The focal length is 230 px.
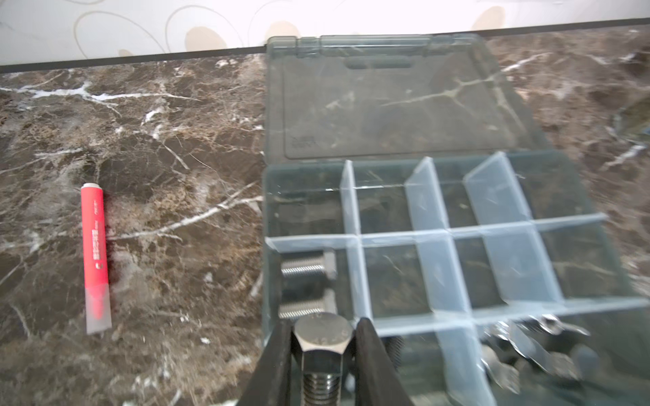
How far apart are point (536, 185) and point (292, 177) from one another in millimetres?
283

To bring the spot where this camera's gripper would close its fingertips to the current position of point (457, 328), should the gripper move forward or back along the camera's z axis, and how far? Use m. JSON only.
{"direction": "forward", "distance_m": 0.081}

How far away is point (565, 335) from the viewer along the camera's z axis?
0.207 m

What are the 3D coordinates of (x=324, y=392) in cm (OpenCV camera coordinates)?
(0.1, 5.7, 7.3)

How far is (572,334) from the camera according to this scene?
0.683ft

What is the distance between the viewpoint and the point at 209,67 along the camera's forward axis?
0.301 meters

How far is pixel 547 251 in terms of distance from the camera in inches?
9.32

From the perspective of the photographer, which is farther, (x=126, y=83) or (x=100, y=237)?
(x=126, y=83)

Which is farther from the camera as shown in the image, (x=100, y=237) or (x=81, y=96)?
(x=81, y=96)

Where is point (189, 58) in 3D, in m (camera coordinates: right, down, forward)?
(-0.179, -0.182, 0.307)

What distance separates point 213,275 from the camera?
218 mm

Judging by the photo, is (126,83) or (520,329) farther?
(126,83)

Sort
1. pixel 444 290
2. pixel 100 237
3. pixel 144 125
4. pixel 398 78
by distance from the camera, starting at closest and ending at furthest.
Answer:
pixel 444 290 < pixel 100 237 < pixel 144 125 < pixel 398 78

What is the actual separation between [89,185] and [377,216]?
292mm

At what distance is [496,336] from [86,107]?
0.493m

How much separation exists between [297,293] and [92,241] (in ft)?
0.637

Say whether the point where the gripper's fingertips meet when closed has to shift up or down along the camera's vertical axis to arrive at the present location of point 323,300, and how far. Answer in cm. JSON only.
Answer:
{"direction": "down", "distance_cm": 2.8}

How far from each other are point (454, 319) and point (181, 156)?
0.300 metres

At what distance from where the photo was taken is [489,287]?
0.731 feet

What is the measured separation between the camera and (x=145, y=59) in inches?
12.13

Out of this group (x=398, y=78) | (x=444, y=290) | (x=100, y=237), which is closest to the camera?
(x=444, y=290)

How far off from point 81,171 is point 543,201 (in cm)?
51.4

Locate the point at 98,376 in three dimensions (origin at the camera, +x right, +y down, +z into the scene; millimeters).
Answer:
(-186, 135, 188)

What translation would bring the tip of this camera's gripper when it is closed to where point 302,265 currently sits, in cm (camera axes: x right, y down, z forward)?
(-1.8, 0.5, 12.0)

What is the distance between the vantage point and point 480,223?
9.45 inches

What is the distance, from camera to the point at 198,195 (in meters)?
0.243

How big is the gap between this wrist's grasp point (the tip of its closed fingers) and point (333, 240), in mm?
93
